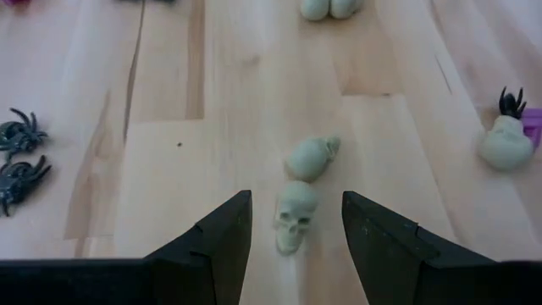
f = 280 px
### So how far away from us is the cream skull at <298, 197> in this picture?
Approx. 0.135 m

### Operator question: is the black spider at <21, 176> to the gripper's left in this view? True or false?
True

